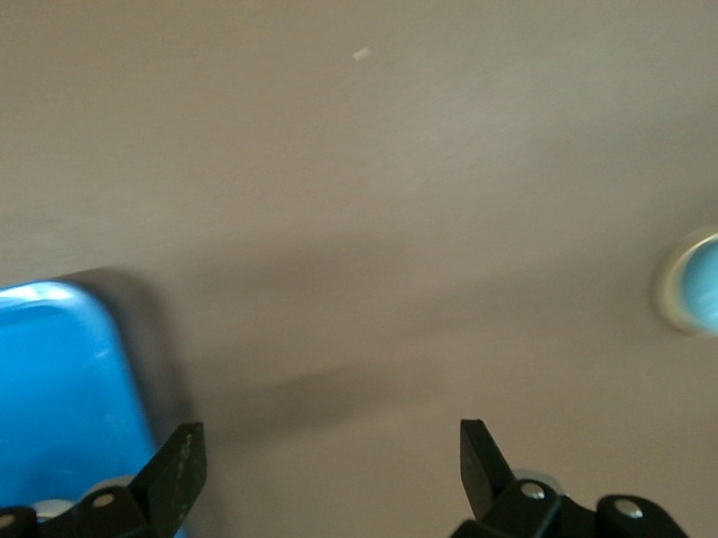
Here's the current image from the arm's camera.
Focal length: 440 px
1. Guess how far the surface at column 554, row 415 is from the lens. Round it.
11 in, roughly.
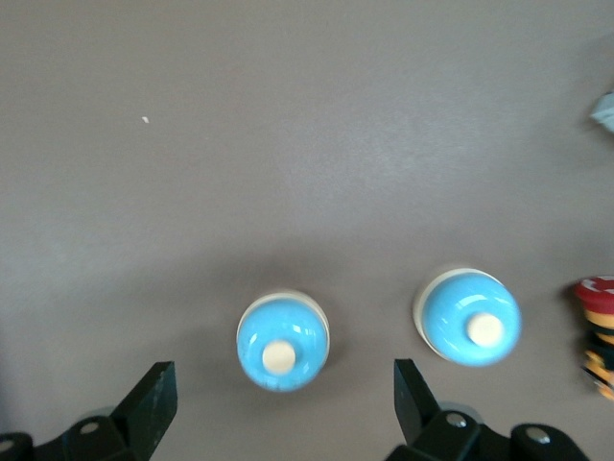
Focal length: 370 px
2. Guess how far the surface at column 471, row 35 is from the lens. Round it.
10 in, roughly.
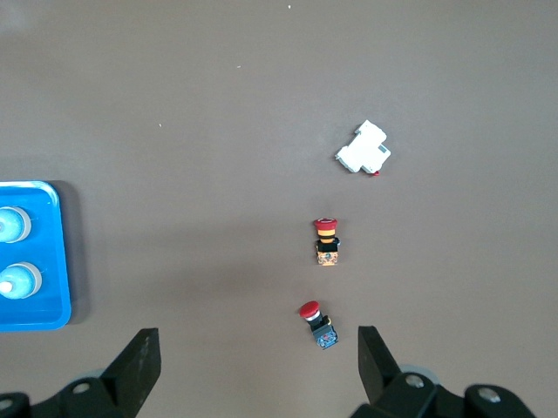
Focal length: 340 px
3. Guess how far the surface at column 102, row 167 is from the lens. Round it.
23 in, roughly.
